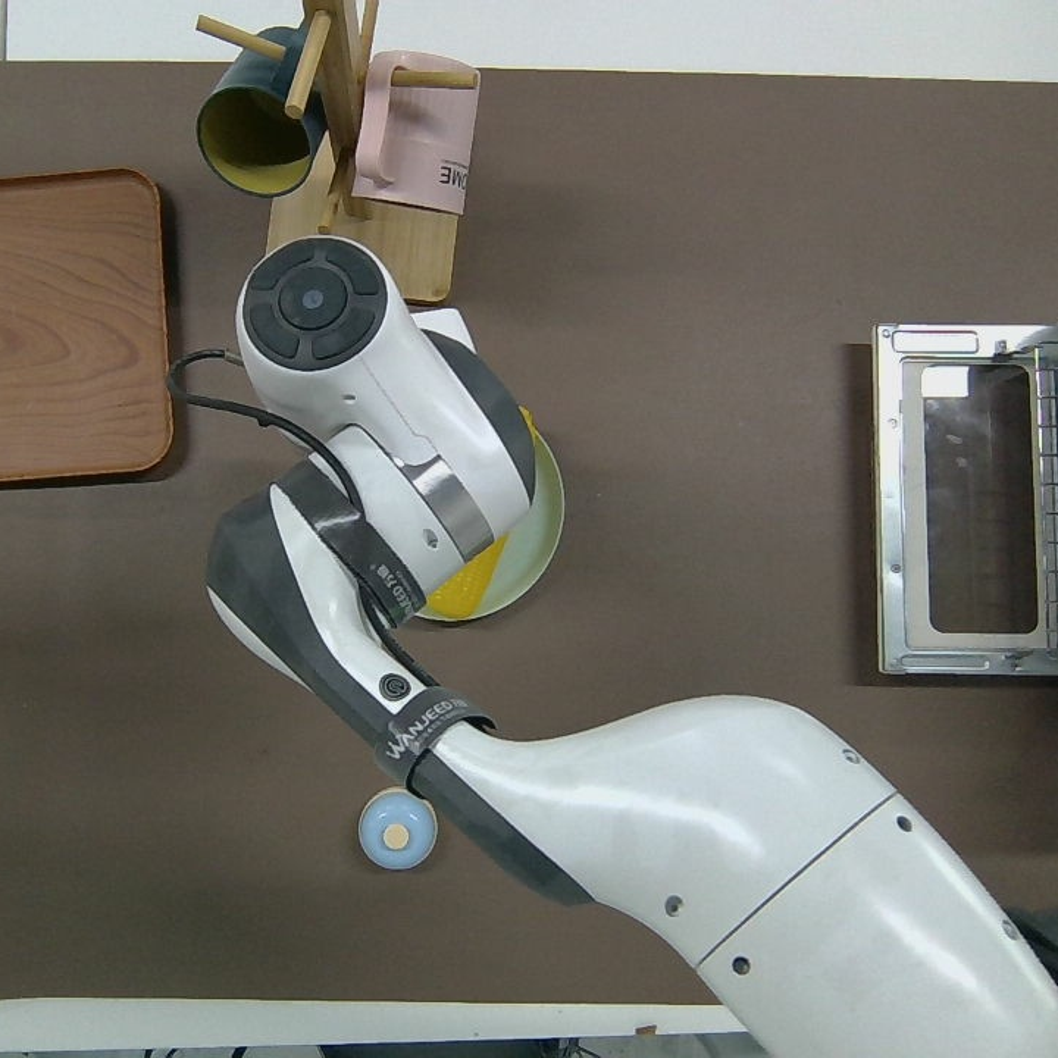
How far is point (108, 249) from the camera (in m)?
0.871
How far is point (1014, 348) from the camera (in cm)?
83.0
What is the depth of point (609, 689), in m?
0.843
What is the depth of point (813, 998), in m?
0.361
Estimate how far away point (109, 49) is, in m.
0.887
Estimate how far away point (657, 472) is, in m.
0.856
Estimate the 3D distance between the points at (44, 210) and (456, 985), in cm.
74.0
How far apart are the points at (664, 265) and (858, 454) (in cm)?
23.1
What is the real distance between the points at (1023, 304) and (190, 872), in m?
0.859
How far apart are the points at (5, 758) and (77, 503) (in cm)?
22.0
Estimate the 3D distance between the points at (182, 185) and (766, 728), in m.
0.704
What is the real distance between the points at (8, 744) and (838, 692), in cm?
69.3
